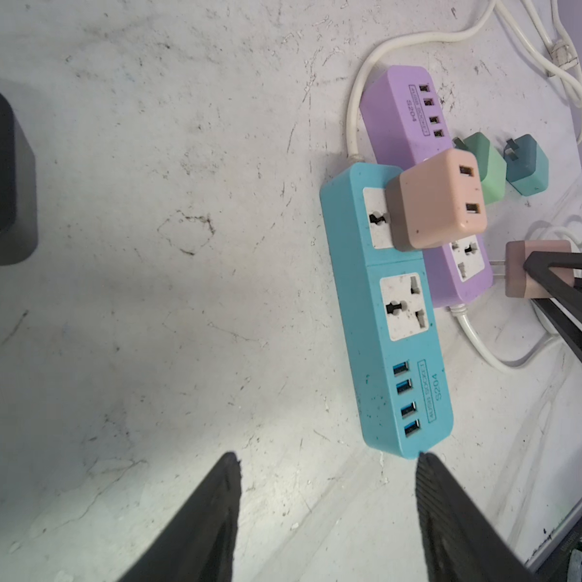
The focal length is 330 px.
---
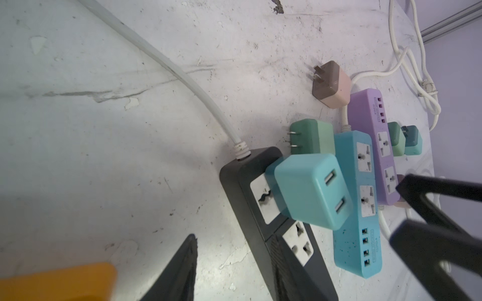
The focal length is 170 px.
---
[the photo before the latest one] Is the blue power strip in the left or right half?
Right
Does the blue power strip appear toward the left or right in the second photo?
Right
